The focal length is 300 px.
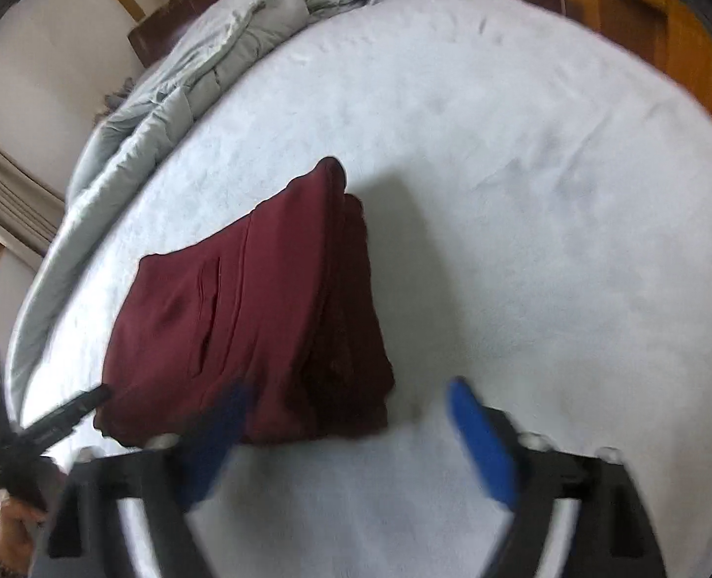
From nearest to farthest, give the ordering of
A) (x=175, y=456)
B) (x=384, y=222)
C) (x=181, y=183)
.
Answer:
1. (x=175, y=456)
2. (x=384, y=222)
3. (x=181, y=183)

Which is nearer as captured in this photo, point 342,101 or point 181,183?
point 342,101

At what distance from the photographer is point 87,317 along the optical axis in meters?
0.41

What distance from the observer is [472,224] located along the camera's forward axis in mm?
199

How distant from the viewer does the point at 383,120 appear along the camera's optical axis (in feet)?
0.97

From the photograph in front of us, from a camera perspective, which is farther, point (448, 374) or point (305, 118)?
point (305, 118)

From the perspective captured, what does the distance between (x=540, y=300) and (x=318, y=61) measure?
0.60m

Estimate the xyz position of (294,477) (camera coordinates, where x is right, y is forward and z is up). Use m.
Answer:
(-0.039, 0.162, -0.119)

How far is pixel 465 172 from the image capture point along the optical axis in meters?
0.22

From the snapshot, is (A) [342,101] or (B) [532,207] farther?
(A) [342,101]

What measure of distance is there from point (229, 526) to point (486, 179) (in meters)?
0.33

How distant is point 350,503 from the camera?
0.14m

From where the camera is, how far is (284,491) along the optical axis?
160 mm

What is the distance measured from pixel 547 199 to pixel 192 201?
0.44 metres

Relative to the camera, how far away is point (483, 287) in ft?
0.58

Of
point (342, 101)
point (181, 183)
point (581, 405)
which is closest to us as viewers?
point (581, 405)

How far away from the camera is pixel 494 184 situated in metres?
0.21

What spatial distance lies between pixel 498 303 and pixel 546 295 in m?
0.03

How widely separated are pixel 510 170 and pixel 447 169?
53 mm

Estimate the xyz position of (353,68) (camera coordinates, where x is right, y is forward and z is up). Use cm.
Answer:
(-0.1, 40.3, 36.7)

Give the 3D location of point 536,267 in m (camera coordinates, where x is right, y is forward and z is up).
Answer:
(0.115, 0.169, 0.015)

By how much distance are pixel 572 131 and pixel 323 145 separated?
0.27 m

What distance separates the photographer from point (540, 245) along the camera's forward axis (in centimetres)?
17.4
